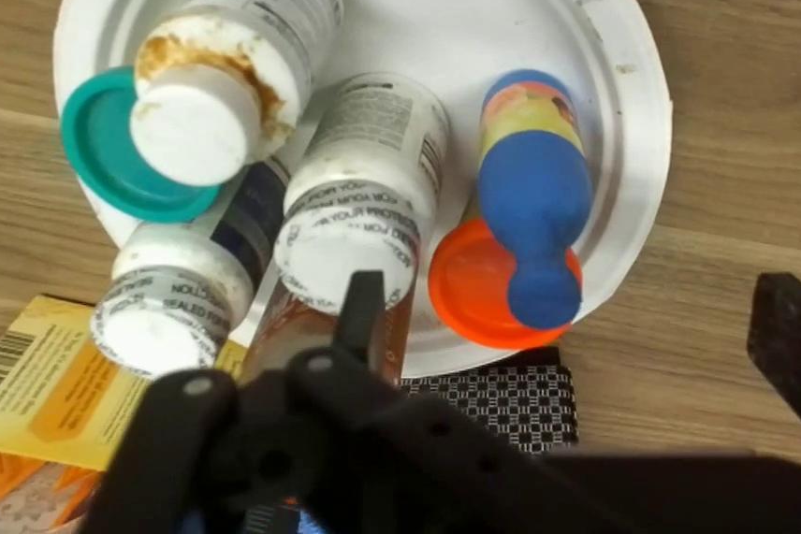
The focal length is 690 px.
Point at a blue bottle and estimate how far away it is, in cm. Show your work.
Location: (535, 180)
Opposite edges: (482, 212), (592, 185)
Apparent size = √((592 - 482)² + (212 - 185)²) = 113 px
True size ≈ 3.2 cm
Depth = focal length · true size / apparent size = 690 · 3.2 / 113 = 19.5 cm
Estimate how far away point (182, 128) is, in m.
0.155
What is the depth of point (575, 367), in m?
0.324
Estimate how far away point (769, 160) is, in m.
0.255
